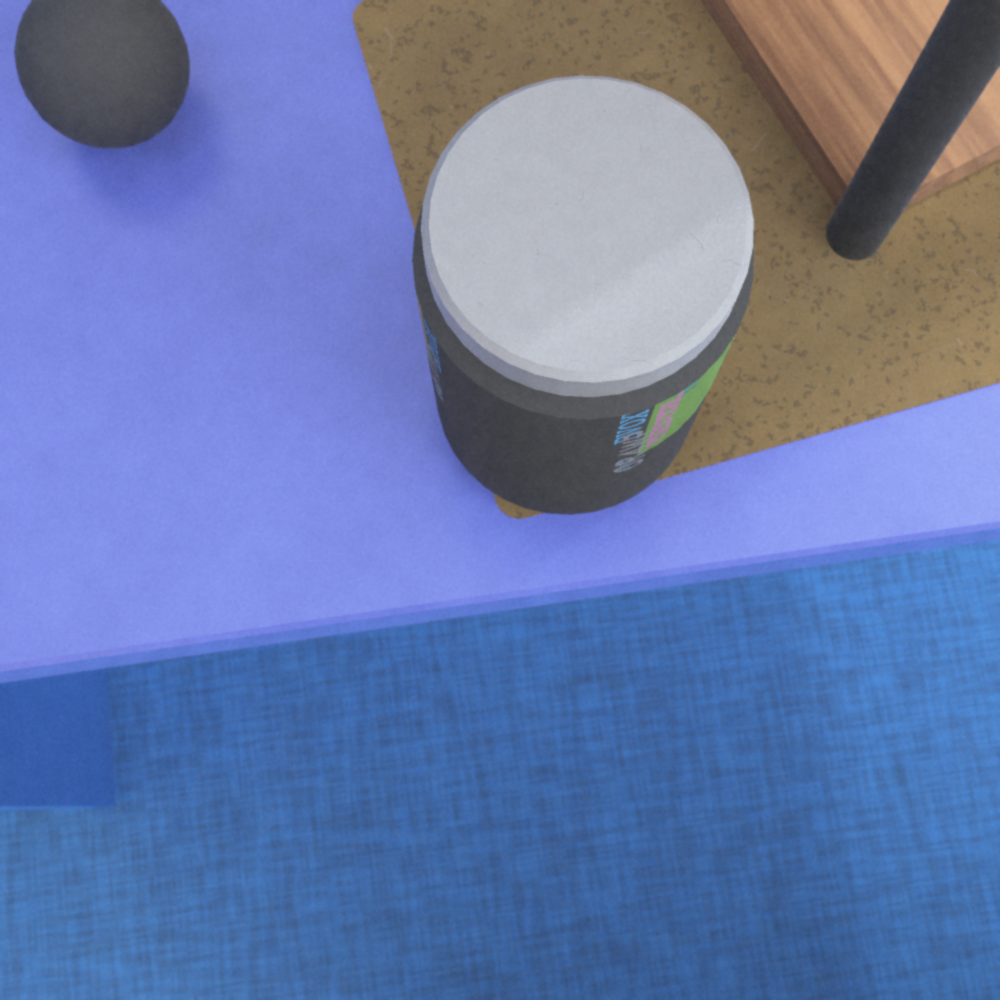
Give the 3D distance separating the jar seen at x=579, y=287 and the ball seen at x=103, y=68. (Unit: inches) 7.9 inches.
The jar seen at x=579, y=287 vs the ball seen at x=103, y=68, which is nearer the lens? The jar.
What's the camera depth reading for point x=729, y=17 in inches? 17.8 inches.
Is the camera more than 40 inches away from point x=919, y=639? Yep.
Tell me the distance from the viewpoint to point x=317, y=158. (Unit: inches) 17.9 inches.
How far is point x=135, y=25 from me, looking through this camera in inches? 16.1 inches.
